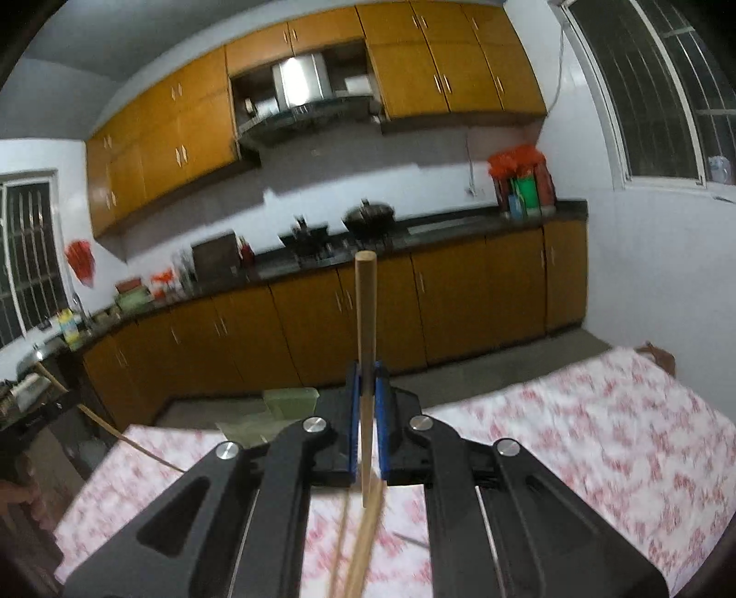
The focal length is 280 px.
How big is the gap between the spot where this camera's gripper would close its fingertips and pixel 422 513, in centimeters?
28.1

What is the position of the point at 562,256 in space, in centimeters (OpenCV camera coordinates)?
(117.4, -26.0, 138.7)

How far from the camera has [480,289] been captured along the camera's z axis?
1.46 metres

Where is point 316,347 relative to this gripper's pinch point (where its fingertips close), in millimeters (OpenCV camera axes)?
(-281, 229, 1433)

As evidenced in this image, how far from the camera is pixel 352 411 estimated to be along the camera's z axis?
86 mm

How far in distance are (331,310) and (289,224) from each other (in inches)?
31.75

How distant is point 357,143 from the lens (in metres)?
1.75

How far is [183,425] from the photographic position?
1456 millimetres

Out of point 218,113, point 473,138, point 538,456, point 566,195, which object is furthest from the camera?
point 473,138

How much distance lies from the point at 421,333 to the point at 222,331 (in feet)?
3.82

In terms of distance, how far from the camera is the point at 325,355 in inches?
62.18

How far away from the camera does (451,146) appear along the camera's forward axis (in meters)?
1.74

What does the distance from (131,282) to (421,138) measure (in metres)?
2.56

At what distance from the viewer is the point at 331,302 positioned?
1.48 metres

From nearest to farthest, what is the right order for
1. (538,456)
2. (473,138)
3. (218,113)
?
(538,456) → (218,113) → (473,138)

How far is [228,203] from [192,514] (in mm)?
2209

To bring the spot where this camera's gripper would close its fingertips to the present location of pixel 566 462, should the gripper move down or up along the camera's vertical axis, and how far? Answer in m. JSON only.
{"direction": "down", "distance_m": 0.188}

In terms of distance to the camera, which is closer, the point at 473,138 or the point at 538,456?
the point at 538,456

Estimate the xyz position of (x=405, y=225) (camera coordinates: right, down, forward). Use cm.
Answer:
(26.6, -51.7, 189.2)

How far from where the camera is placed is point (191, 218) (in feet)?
6.18

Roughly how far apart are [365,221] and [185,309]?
1222 mm

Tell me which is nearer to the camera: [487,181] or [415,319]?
[415,319]

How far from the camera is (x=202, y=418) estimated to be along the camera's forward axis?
1525mm

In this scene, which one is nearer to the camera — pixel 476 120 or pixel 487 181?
pixel 476 120

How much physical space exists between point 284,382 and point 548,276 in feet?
5.65

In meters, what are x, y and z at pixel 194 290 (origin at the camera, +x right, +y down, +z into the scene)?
(-1.129, -0.061, 1.612)

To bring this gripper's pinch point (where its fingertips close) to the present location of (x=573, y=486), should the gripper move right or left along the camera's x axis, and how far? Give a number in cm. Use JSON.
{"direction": "right", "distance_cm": 26.3}
